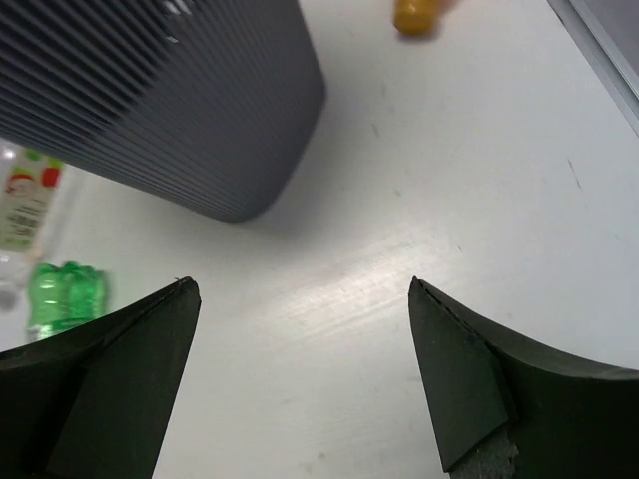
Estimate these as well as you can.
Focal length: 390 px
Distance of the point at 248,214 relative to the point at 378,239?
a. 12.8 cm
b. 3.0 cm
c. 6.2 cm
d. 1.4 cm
a
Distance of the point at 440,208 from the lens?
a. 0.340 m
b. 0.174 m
a
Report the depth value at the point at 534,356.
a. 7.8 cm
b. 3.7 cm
a
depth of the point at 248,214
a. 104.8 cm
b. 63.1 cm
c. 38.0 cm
c
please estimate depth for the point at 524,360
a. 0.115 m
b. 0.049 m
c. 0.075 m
c
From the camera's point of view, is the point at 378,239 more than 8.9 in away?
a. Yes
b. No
a
